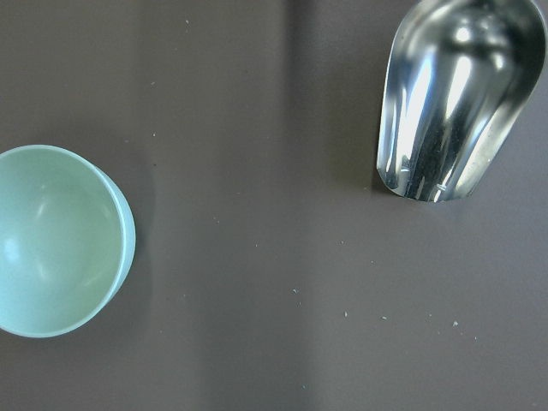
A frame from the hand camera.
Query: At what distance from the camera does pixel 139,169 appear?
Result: The camera is 0.331 meters from pixel 139,169.
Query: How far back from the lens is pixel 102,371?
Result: 0.334 meters.
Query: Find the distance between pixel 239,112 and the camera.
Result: 0.320 meters.
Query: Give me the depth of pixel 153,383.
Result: I'd say 0.328 meters.
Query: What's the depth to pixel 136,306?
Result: The depth is 0.331 meters.
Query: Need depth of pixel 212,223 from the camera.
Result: 0.323 meters or so.
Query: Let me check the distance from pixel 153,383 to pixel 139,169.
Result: approx 0.178 meters
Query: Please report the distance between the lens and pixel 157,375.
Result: Its depth is about 0.328 meters.
